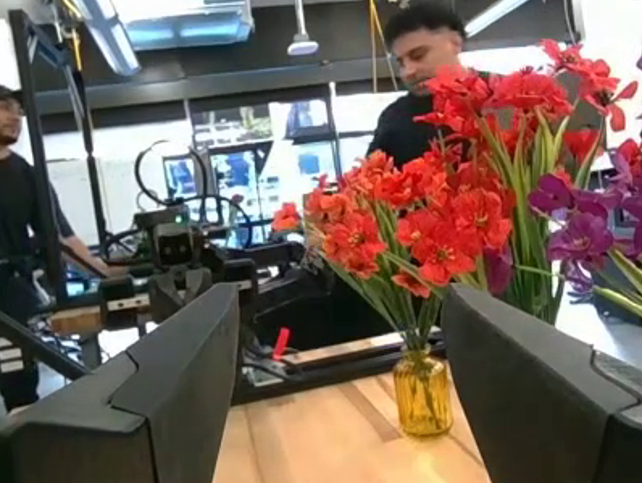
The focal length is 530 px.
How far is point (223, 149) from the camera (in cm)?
493.2
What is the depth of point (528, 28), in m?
5.071
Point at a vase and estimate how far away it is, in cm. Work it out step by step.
Location: (420, 372)
Endpoints: (417, 351), (428, 435)
Apparent size = √((428 - 417)² + (435 - 351)²) = 85 px
True size ≈ 9.4 cm
Depth = focal length × true size / apparent size = 530 × 9.4 / 85 = 58.6 cm
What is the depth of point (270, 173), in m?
4.994
